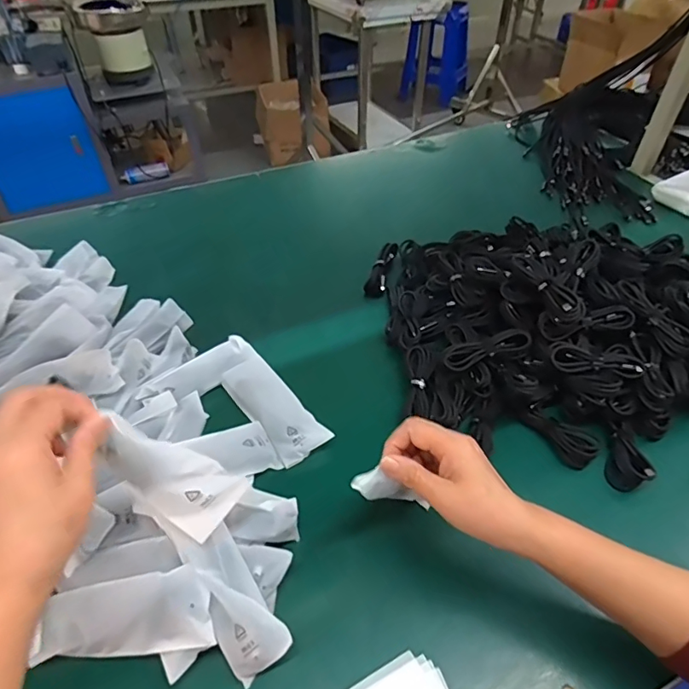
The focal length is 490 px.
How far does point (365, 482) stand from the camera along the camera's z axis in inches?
16.33

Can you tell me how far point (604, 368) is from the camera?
0.569 meters

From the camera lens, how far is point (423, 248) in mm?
798

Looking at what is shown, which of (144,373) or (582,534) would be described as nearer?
(582,534)

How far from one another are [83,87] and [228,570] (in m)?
2.168

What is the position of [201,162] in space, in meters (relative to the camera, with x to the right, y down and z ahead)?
(-0.687, -0.876, 2.358)

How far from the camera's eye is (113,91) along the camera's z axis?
6.811 ft

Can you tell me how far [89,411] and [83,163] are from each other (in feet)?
7.328

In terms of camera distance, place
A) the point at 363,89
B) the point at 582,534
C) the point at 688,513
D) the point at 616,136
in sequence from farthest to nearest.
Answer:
the point at 363,89 > the point at 616,136 > the point at 688,513 > the point at 582,534

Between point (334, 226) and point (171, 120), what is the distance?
65.38 inches

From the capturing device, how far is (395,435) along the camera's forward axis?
413mm

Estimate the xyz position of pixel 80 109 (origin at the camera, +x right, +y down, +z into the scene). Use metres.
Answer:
(-1.063, -0.947, 1.975)

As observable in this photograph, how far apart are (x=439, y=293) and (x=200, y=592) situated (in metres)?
0.480

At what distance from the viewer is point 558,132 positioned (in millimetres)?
1083

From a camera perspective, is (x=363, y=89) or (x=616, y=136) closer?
(x=616, y=136)

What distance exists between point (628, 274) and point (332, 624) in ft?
1.845

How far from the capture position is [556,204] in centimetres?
95.1

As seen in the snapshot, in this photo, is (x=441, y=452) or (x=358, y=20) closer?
(x=441, y=452)

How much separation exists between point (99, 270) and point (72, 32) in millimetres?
1939

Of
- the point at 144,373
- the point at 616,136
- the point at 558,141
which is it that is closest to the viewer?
the point at 144,373

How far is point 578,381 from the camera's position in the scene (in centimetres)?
56.1

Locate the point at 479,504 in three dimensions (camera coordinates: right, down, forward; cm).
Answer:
(10.3, 12.2, 37.3)

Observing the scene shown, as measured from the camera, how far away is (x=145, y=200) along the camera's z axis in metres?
0.945
